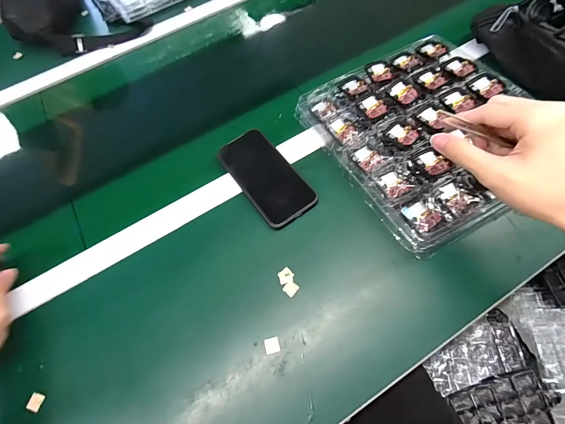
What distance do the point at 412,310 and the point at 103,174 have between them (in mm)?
1481

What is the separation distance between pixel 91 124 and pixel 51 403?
1.210 metres

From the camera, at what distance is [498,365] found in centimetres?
87.8

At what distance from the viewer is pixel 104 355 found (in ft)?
1.168

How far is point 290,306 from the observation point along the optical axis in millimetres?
366

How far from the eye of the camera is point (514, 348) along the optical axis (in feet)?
2.970

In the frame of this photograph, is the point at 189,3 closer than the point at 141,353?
No

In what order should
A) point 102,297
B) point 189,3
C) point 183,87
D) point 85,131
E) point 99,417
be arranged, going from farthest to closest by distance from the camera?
1. point 183,87
2. point 85,131
3. point 189,3
4. point 102,297
5. point 99,417

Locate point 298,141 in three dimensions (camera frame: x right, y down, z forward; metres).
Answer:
(0.024, -0.106, 0.464)

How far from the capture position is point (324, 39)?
233.0 centimetres

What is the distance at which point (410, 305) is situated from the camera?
36.2 centimetres

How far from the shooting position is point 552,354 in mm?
879

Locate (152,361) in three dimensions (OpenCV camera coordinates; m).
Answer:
(-0.149, 0.172, 0.353)

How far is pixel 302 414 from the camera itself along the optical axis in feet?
1.041

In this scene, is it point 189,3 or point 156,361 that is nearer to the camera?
point 156,361

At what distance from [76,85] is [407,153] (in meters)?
1.200

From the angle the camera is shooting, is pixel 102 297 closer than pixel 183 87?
Yes

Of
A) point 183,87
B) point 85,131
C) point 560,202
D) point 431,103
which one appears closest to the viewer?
point 560,202

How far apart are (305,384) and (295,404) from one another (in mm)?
22

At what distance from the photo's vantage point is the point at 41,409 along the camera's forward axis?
0.341 meters

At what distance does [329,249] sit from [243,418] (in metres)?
0.209

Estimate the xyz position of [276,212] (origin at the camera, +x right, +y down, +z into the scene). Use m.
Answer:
(-0.008, 0.000, 0.406)

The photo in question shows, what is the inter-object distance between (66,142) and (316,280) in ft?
4.301
